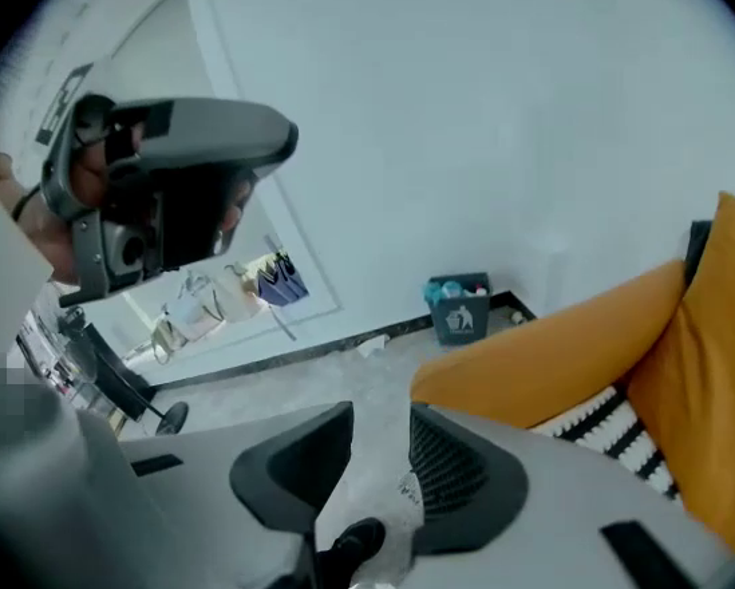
Quick one: depth of pixel (237, 163) (cm)?
8.2 centimeters
Quick one: depth of pixel (271, 256) (cm)?
98.3 centimeters
Quick one: depth of pixel (398, 233) (cm)?
80.4 centimeters
Quick one: depth of pixel (319, 356) (cm)?
114.1 centimeters
Quick one: depth of pixel (508, 177) (cm)?
67.3 centimeters
